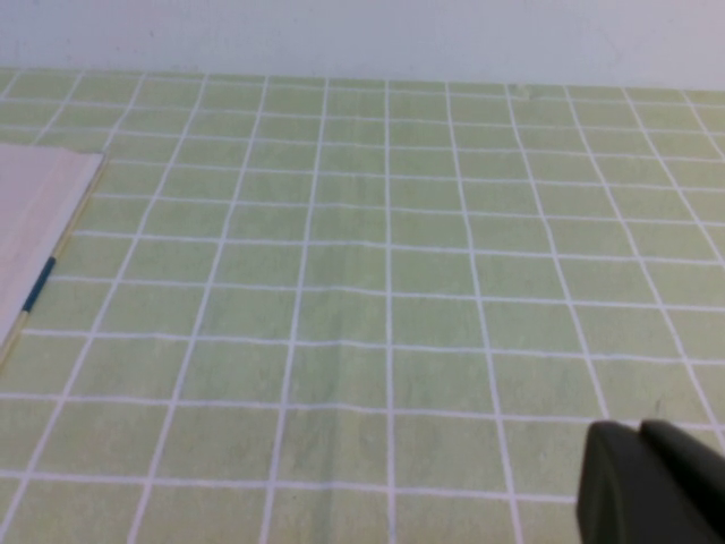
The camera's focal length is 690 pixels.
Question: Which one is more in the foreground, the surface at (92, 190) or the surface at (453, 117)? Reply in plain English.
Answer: The surface at (92, 190) sits closer.

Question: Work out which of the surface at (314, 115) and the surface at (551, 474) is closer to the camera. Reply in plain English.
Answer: The nearer one is the surface at (551, 474).

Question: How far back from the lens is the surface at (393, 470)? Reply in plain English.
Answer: Somewhere near 0.282m.

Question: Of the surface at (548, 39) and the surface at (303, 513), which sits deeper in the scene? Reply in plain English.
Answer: The surface at (548, 39) is more distant.

